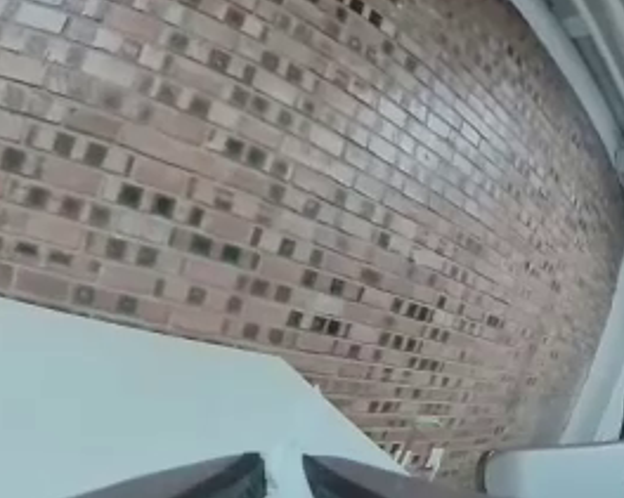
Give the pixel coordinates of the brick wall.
column 107, row 79
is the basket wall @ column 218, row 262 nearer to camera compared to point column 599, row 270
No basket wall in view, so I can't say.
